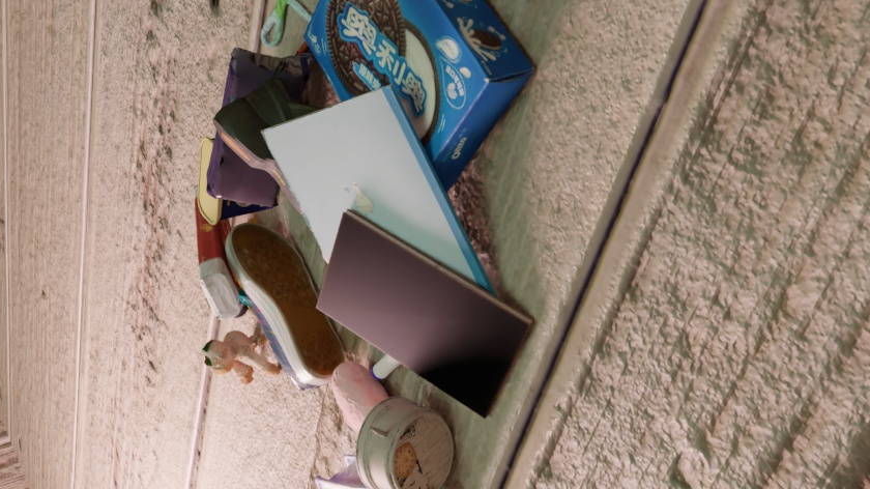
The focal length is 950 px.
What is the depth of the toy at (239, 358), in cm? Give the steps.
Endpoints: (204, 364), (267, 342)
True span ≈ 9.4 cm
Span in the image = √((267 - 204)² + (364 - 342)²) = 67 px
Distance = focal length × true span / span in the image = 950 × 9.4 / 67 = 133.3 cm
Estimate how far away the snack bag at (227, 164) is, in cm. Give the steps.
Endpoints: (272, 56), (236, 215)
True span ≈ 19.4 cm
Span in the image = √((272 - 236)² + (215 - 56)²) = 163 px
Distance = focal length × true span / span in the image = 950 × 19.4 / 163 = 113.1 cm
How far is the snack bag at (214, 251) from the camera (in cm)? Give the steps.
Endpoints: (195, 198), (218, 318)
True span ≈ 16.6 cm
Span in the image = √((218 - 195)² + (318 - 198)²) = 122 px
Distance = focal length × true span / span in the image = 950 × 16.6 / 122 = 129.3 cm
